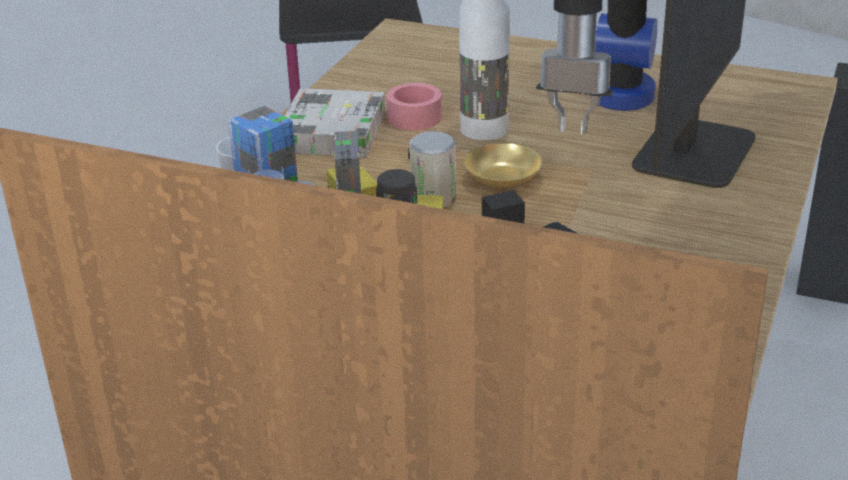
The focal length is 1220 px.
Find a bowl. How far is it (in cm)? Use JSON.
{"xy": [502, 164], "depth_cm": 210.4}
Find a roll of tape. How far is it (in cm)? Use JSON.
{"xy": [414, 106], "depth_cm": 220.9}
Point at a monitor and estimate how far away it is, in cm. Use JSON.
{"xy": [682, 90], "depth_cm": 193.0}
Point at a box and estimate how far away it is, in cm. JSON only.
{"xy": [332, 116], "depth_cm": 219.4}
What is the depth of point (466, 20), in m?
2.088
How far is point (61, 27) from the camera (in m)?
4.977
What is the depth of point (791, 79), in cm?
238.0
